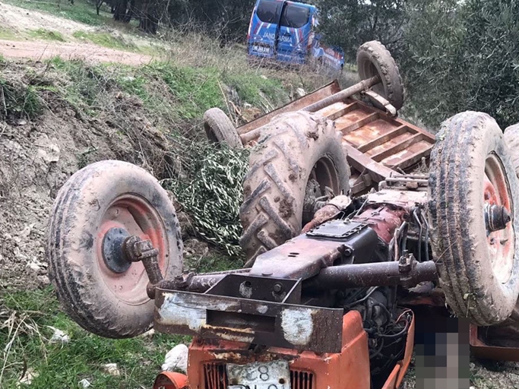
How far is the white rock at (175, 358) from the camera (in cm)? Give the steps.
Edge pixels: (181, 343), (181, 372)
True size ~ 17.6 cm
Apparent size = 372 - 343 = 29 px
Focal length ~ 650 px
Distance from the camera = focal length * true size / apparent size = 650 * 17.6 / 29 = 394.5 cm
